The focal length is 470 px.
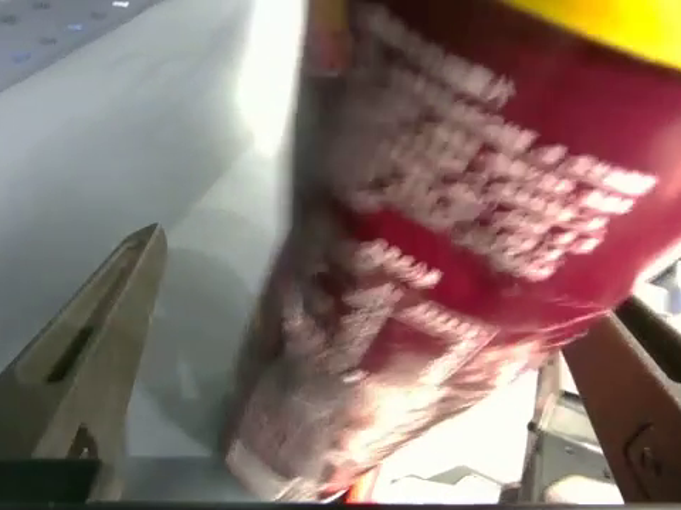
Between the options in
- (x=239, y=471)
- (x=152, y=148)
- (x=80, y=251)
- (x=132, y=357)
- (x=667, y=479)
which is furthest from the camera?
(x=152, y=148)

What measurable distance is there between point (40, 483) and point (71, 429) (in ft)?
0.05

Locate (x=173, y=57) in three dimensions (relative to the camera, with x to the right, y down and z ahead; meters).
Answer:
(-0.128, -0.152, 0.352)

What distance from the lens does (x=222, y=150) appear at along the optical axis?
301 millimetres

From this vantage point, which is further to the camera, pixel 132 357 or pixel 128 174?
pixel 128 174

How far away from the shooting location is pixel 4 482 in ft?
0.19

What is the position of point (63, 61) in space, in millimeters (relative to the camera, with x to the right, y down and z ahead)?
(-196, -137, 319)

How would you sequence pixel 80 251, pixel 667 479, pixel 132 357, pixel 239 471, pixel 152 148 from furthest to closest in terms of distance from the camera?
pixel 152 148, pixel 80 251, pixel 239 471, pixel 132 357, pixel 667 479

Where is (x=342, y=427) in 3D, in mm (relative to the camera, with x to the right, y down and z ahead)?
(0, 42, 113)

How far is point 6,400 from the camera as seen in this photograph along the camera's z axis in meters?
0.07

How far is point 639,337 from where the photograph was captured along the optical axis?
0.09m

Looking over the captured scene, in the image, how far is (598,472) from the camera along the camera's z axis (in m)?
0.41

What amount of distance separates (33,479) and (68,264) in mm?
197

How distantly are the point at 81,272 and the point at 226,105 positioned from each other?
16.3 cm

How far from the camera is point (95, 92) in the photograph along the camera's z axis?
307mm

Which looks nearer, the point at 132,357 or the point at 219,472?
the point at 132,357

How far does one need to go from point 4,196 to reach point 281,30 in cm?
27.2

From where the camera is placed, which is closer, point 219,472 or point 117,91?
point 219,472

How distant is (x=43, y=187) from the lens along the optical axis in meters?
0.25

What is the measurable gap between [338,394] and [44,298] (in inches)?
7.08

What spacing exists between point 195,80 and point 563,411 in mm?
421

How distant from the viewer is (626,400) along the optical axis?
85mm

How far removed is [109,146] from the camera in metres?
0.28
